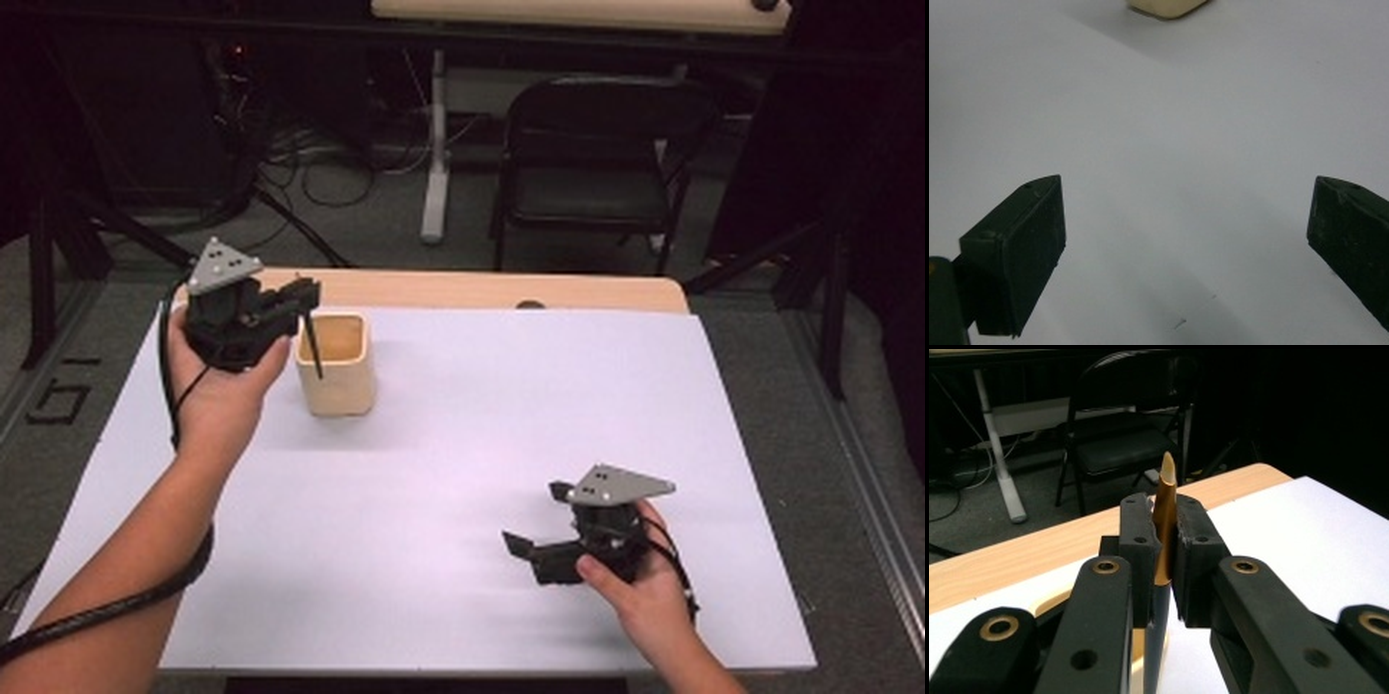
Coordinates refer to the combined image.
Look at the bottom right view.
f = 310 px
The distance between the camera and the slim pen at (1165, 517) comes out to 0.10 m.
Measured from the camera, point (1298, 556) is 0.44 m away.
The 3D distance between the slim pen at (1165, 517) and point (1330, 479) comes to 1.30 m.
